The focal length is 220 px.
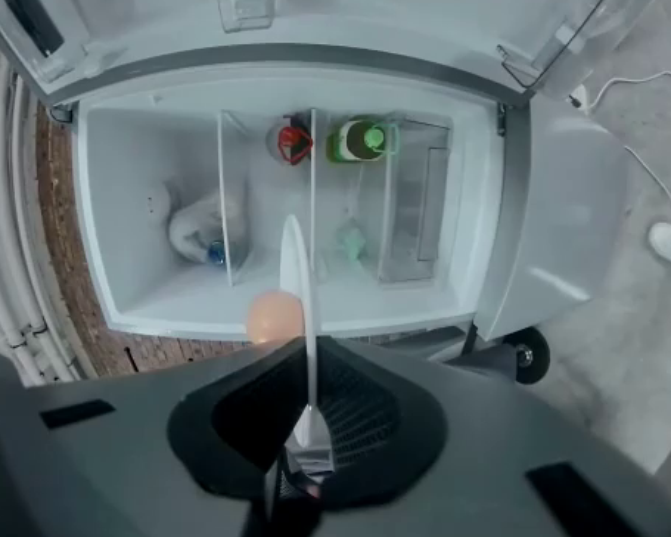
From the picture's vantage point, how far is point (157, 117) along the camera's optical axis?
314mm

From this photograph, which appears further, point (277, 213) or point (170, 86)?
point (277, 213)

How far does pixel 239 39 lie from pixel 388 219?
1.433ft

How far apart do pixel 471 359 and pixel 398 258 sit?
519 millimetres

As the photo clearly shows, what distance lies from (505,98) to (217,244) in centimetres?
65.5

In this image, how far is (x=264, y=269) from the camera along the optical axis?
603mm

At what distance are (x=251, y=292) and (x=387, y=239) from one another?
1.107 ft

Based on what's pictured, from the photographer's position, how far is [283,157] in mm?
423

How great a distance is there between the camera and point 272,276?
0.568 m

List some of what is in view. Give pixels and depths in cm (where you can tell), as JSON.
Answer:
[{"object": "plate", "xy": [295, 283]}, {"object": "egg", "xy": [269, 316], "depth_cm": 13.7}]

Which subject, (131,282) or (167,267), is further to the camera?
(167,267)

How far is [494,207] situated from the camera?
38.0cm

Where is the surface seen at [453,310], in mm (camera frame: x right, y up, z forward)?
(257, -96, 468)

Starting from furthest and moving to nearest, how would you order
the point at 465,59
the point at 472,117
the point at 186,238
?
the point at 186,238 > the point at 472,117 > the point at 465,59

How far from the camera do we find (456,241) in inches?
18.49

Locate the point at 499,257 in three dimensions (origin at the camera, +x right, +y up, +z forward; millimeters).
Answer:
(322, 12, 392)

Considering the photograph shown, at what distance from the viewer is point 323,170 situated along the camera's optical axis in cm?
67.0

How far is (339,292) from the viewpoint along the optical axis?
52.0 cm
